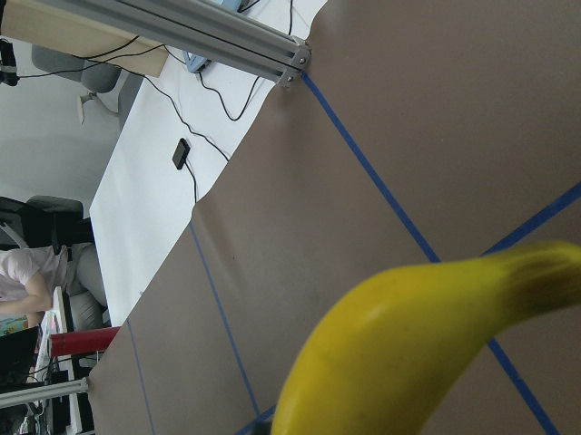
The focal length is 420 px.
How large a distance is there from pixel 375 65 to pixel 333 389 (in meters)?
0.47

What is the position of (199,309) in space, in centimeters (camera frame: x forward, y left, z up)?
(81.2, 17.7, -18.2)

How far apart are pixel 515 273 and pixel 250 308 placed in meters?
0.58

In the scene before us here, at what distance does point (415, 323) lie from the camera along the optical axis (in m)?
0.14

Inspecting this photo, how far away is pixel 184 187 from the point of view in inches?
43.58

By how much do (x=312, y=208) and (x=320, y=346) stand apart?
45.7 cm

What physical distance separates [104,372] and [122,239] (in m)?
0.44

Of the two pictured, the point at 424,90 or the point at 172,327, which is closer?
the point at 424,90

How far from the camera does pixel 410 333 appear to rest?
0.445ft

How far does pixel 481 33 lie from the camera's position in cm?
42.1

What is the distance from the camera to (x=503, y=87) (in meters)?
0.40

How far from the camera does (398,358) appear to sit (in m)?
0.13

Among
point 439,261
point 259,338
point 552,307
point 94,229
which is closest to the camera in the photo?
point 552,307

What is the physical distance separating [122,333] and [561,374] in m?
1.03

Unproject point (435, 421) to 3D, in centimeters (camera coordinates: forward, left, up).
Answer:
(43.9, -15.2, -21.7)

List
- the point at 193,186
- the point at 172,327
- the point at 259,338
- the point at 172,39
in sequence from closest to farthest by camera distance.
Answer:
the point at 172,39 → the point at 259,338 → the point at 172,327 → the point at 193,186

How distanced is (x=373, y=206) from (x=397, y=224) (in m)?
0.04

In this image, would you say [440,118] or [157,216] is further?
[157,216]

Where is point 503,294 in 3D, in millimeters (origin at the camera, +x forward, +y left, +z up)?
(146, -74, -28)

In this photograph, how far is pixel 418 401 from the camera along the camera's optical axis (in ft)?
0.43

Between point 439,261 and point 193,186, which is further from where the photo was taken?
point 193,186

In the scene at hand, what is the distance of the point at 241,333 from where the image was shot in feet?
2.31

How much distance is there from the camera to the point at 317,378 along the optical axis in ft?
0.44
